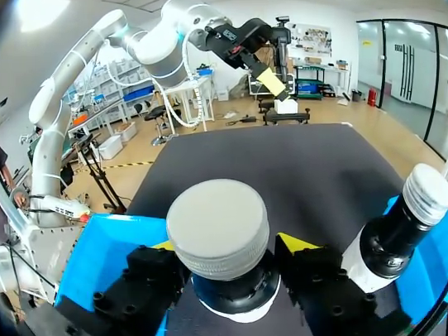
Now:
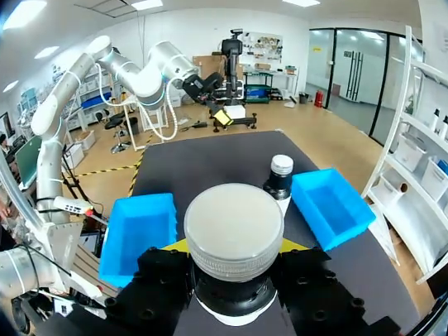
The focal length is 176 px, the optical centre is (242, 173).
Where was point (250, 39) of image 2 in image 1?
[297, 31]
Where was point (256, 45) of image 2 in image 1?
[304, 38]
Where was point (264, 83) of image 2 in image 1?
[316, 77]
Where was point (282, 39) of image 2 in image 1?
[330, 31]
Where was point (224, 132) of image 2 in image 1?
[273, 126]
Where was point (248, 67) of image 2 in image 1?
[298, 60]
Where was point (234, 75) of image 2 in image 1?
[284, 66]
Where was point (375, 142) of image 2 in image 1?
[430, 149]
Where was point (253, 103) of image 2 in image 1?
[305, 98]
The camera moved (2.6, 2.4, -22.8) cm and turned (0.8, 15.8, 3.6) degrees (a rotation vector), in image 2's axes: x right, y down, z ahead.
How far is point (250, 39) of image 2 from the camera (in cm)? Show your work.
In image 1: (297, 31)
Lens distortion: too large to triangulate
Depth ~ 340.1 cm
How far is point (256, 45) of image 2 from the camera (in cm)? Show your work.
In image 1: (304, 38)
Lens distortion: too large to triangulate
Depth ~ 355.0 cm
